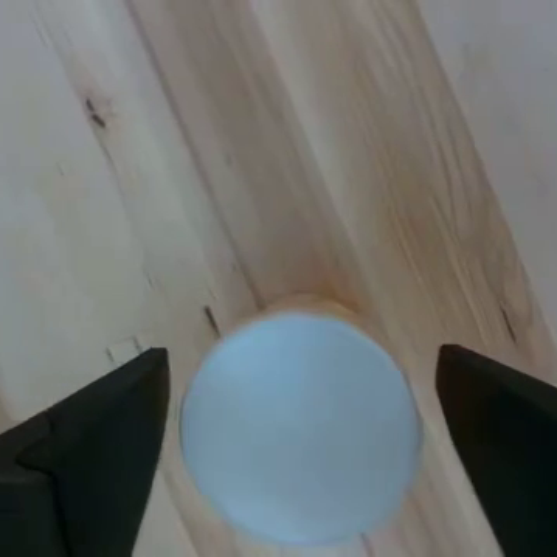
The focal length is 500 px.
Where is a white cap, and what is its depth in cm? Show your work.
Location: (297, 425)
Opposite edges: (225, 335), (376, 526)
Size in pixels = √((376 − 225)² + (526 − 335)²) = 243 px
Real size ≈ 4.6 cm
Distance = focal length × real size ÷ size in pixels = 500 × 4.6 ÷ 243 = 9.5 cm
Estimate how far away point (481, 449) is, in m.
0.09
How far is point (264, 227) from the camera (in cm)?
15.7
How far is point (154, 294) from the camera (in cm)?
16.4
